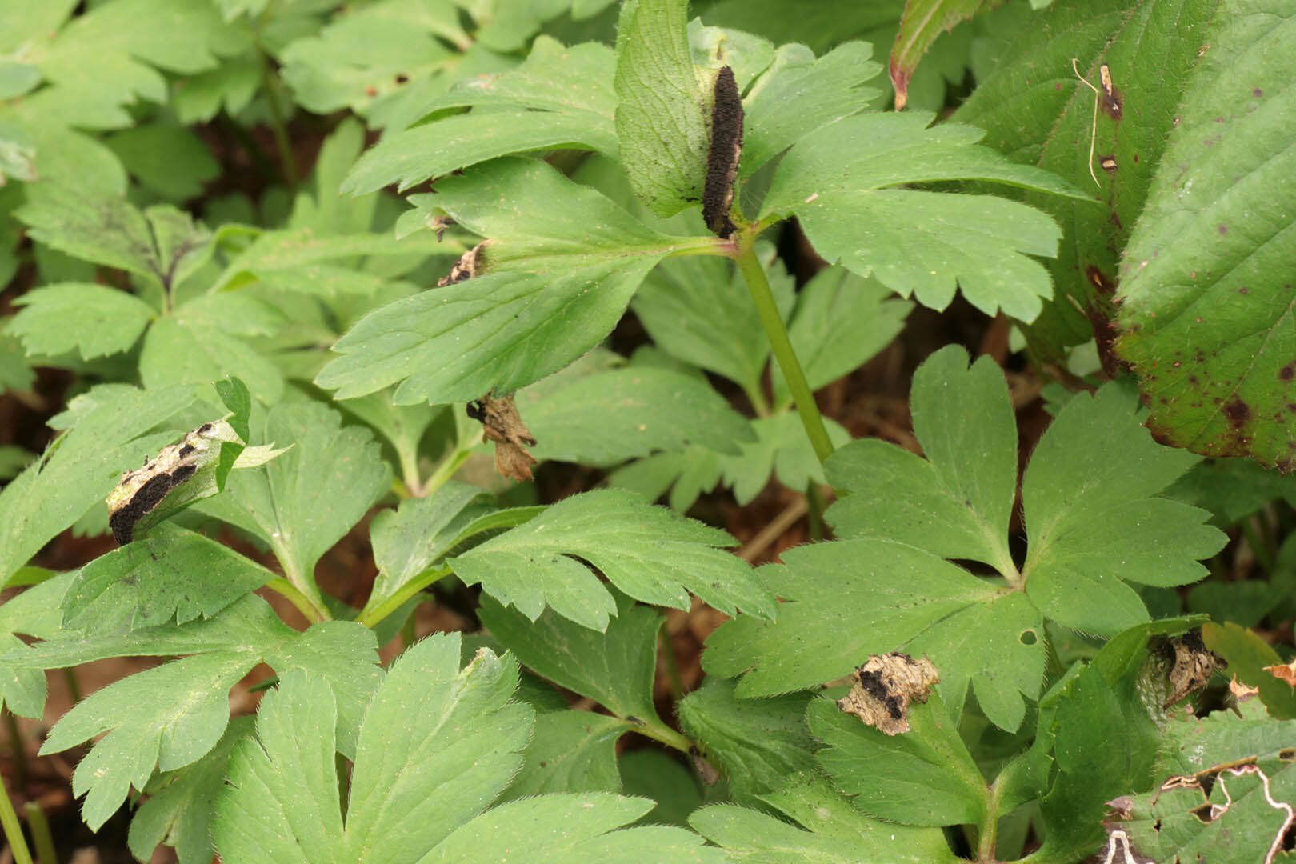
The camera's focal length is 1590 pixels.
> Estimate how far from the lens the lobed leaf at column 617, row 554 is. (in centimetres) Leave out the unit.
17.0
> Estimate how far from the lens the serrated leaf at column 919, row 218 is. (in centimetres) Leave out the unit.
16.9
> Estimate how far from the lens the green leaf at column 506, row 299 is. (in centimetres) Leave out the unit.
17.2
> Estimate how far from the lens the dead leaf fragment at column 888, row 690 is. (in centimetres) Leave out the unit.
16.4
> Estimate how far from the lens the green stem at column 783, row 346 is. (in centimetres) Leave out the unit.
19.2
